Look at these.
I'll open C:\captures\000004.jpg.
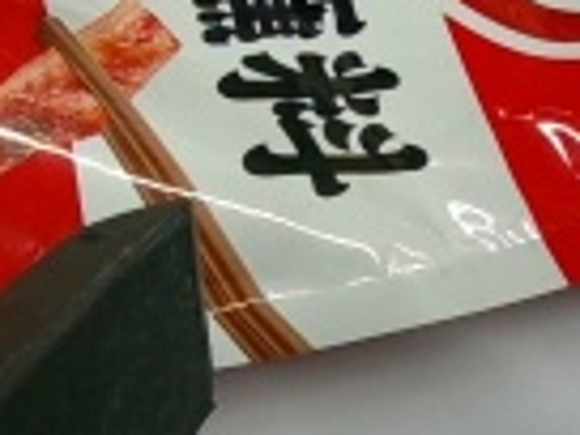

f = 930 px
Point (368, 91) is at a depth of 0.139 m.
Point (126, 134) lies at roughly 0.126 m from the camera.
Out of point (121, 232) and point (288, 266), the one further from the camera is point (288, 266).
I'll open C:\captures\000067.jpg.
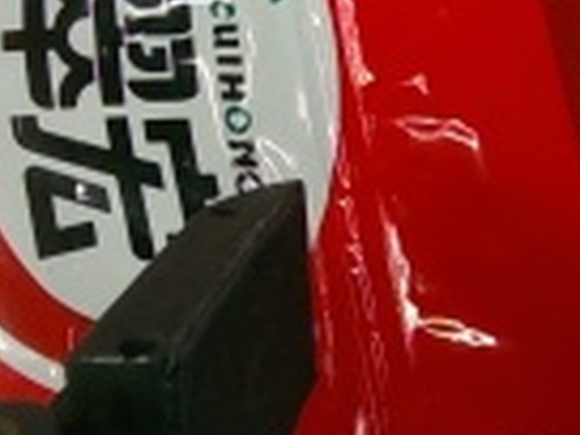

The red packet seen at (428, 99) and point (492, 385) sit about 0.037 m from each other.
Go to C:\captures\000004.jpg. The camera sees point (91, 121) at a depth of 0.125 m.
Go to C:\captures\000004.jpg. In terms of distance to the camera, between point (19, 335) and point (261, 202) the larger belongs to point (261, 202).
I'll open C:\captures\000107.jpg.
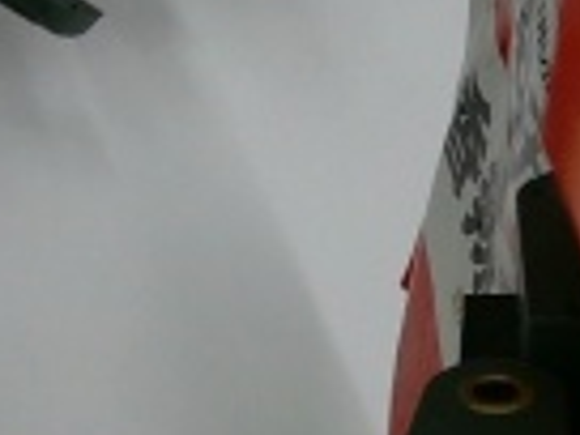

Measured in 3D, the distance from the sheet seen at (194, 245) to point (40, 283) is 0.061 m.
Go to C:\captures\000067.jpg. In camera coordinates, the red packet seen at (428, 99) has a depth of 0.119 m.
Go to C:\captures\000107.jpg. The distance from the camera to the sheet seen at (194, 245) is 0.414 m.
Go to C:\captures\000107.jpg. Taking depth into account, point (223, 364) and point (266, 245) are 0.056 m apart.
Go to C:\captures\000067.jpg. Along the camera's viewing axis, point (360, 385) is 0.117 m out.
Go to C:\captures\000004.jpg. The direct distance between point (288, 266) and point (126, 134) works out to 0.026 m.
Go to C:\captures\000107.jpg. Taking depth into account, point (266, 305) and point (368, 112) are 0.111 m apart.
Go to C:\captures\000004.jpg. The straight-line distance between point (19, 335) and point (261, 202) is 0.056 m.
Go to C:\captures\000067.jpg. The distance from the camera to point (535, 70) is 0.112 m.
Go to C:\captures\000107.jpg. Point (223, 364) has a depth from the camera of 0.384 m.
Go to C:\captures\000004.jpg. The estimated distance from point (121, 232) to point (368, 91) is 0.061 m.
